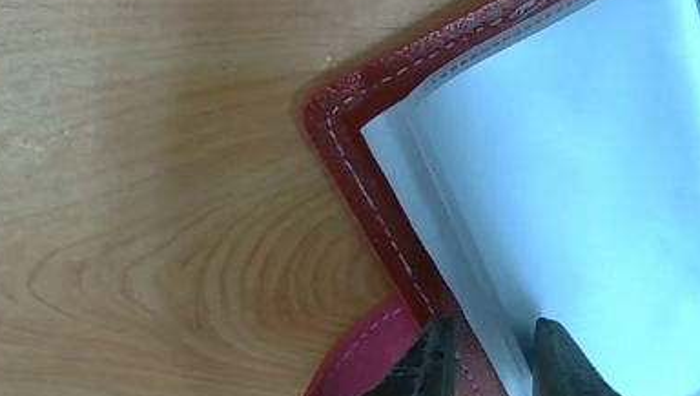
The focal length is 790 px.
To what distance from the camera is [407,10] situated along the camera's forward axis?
13.6 centimetres

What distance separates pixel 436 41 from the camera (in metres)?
0.137

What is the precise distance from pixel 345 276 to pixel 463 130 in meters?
0.035

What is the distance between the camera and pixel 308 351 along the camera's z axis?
150 millimetres

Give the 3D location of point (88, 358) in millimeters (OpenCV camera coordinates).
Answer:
(-43, 28, 143)

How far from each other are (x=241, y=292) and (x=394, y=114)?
0.138 feet

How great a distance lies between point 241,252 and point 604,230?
0.218 ft

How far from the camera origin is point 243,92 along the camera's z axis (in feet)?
0.443

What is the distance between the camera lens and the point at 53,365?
0.465 ft

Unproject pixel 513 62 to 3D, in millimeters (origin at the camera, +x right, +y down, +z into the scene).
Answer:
(28, -23, 133)

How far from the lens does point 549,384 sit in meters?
0.105

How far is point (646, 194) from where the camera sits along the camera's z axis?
145 millimetres

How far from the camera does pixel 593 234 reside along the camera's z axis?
14.4 centimetres

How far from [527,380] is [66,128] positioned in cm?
9.3

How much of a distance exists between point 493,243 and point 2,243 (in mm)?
79

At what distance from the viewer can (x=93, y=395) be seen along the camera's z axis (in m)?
0.145

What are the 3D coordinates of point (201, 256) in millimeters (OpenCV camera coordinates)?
(-25, 10, 141)

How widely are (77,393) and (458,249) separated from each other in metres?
0.070
